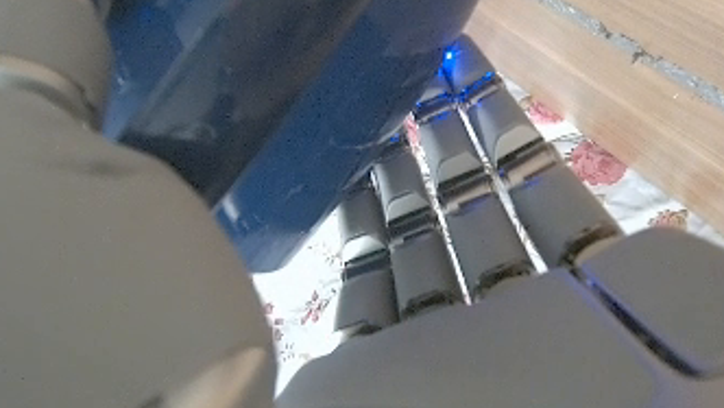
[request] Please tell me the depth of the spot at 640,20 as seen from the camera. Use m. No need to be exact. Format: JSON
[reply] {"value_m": 0.24}
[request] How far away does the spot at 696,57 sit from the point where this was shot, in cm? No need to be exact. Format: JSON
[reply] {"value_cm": 23}
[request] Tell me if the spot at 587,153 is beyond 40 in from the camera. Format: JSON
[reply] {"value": false}
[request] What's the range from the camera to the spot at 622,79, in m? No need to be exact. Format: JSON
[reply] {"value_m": 0.32}
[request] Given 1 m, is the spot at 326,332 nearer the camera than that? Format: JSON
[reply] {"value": true}
